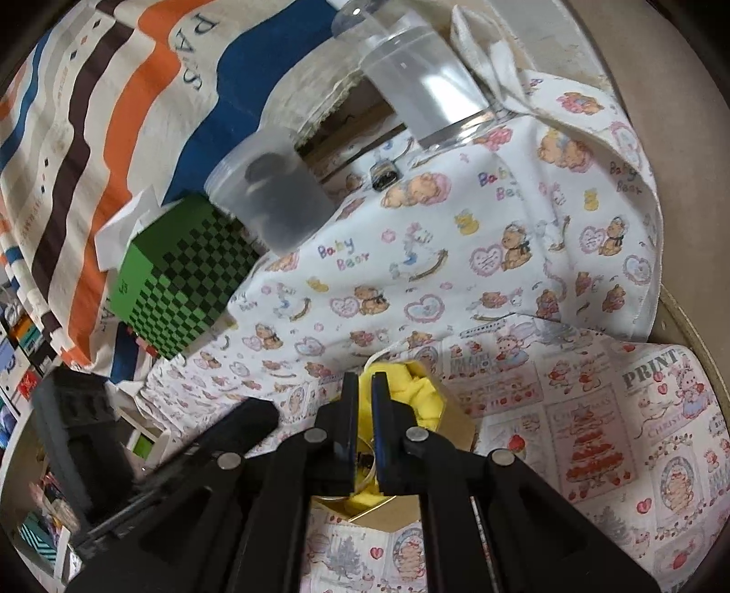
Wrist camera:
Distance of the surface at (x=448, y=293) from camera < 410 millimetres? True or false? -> True.
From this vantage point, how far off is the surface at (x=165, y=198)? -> 297 millimetres.
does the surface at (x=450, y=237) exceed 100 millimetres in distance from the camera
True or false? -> True.
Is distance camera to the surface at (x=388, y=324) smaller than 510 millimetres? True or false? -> True.
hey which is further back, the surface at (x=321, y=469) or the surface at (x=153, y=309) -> The surface at (x=153, y=309).
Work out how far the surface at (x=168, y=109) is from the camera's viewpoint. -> 201 millimetres.
